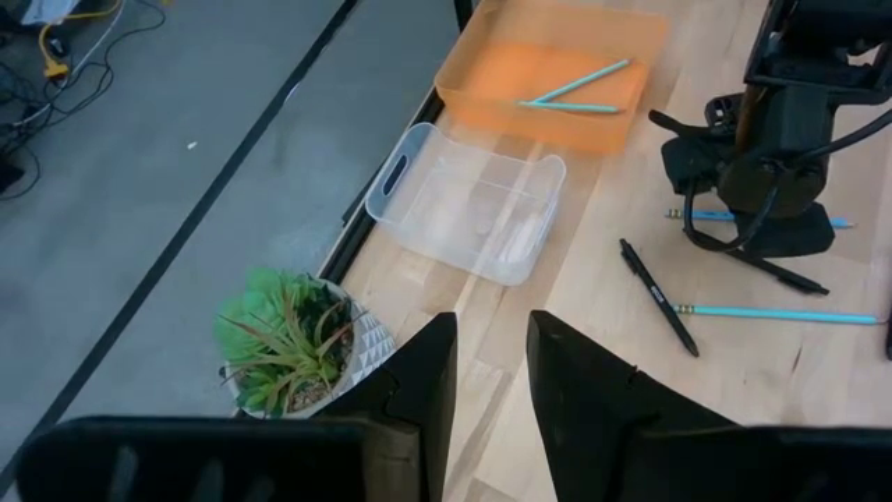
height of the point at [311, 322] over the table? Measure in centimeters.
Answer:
It's 15.0 centimeters up.
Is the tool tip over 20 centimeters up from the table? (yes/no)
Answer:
Yes.
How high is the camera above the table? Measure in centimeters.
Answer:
It's 48.2 centimeters up.
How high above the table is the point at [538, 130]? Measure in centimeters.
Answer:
It's 1.8 centimeters up.
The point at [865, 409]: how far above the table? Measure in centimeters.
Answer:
Its height is 0.0 centimeters.
